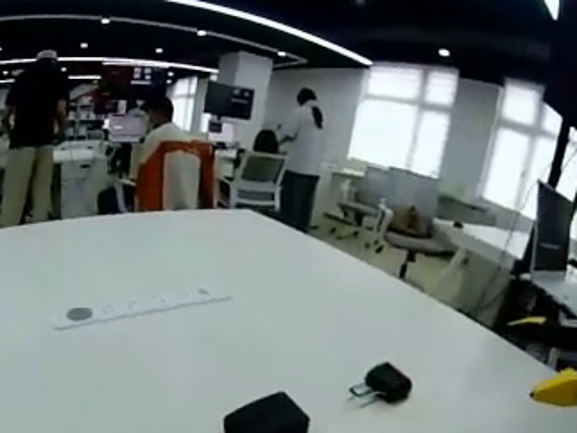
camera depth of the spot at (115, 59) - 19.5 feet
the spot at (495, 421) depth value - 1.3 feet
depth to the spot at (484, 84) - 14.9 feet
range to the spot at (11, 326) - 1.3 feet
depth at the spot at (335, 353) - 1.7 feet
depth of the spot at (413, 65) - 17.3 feet
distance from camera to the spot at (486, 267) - 8.5 feet
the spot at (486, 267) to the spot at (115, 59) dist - 21.1 feet
